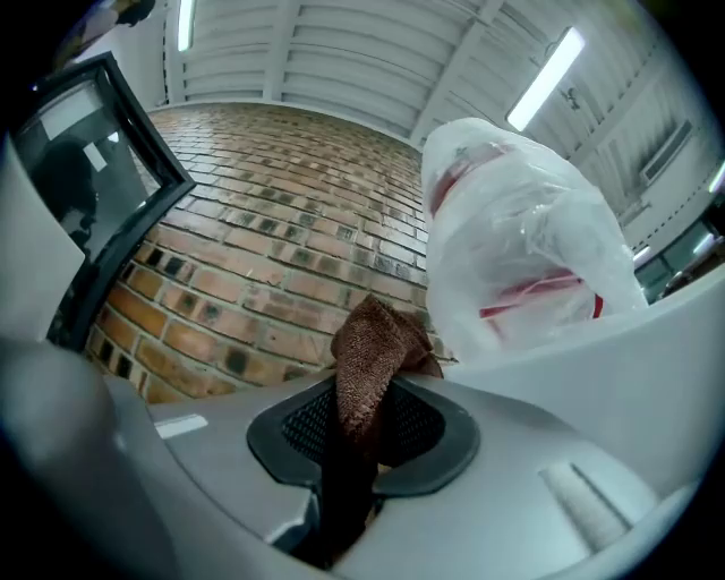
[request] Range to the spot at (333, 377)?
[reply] 3.6in
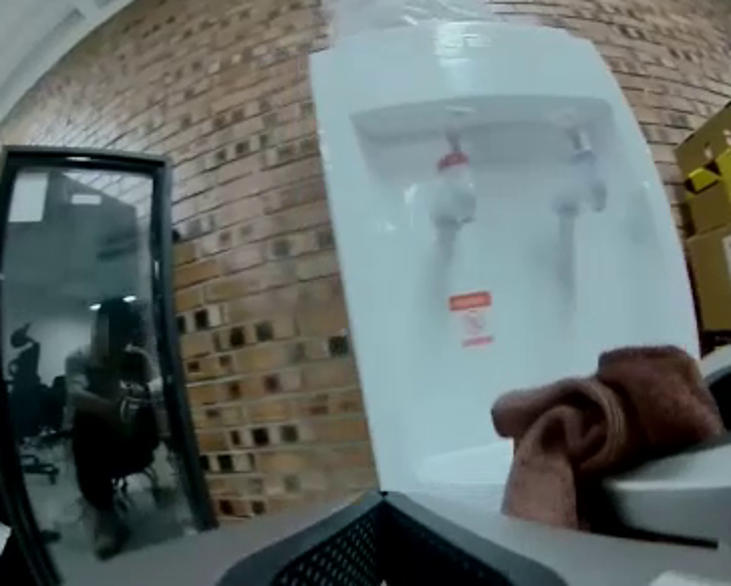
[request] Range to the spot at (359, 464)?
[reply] 23.4in
